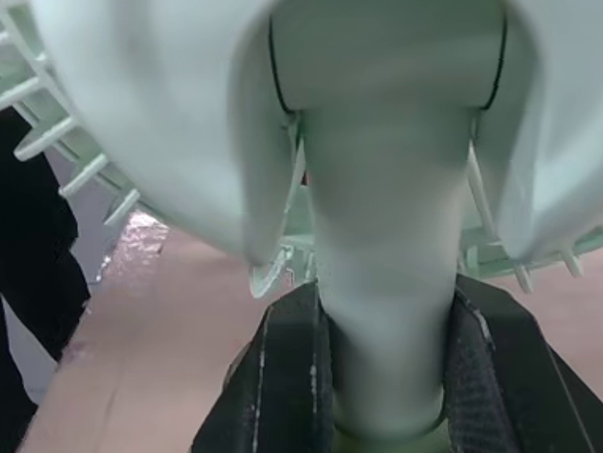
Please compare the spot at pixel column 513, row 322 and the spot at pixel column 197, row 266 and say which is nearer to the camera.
The spot at pixel column 513, row 322, it seems.

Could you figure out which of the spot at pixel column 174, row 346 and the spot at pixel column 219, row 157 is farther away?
The spot at pixel column 174, row 346 is further away.

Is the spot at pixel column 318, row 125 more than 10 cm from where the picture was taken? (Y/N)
N

